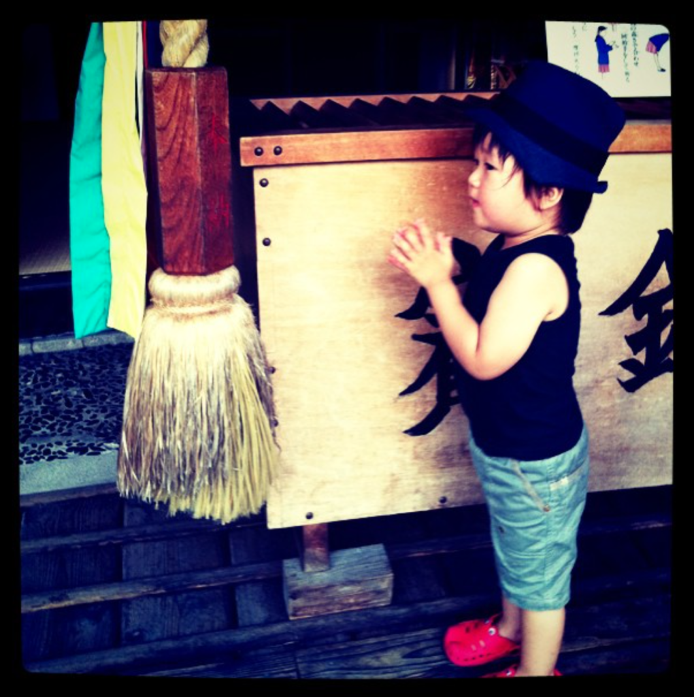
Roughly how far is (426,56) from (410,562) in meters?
2.51

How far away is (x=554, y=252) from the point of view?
1.42 metres

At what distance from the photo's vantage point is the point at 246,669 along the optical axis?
1747mm

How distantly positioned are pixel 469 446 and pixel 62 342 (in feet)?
6.95

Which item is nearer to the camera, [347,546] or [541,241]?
[541,241]

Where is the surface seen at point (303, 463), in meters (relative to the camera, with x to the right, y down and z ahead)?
(-0.11, 0.28, 1.83)

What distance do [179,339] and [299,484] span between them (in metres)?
0.56

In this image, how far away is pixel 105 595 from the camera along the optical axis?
191 centimetres

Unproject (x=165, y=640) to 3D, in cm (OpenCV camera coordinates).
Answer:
(-44, 70, 181)

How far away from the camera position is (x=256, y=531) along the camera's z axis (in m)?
2.22

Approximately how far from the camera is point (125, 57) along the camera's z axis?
150 cm

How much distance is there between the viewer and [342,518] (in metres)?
1.91

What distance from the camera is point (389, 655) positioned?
1797mm

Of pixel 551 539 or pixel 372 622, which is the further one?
pixel 372 622

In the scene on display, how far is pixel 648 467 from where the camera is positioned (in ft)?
6.73

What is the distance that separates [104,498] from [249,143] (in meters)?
1.33

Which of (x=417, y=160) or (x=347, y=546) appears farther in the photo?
(x=347, y=546)

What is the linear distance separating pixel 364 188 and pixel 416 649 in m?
1.10

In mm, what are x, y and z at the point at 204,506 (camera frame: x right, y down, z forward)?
(-307, 339, 1612)

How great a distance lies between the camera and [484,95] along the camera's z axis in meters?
2.08

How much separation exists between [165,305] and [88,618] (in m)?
0.91
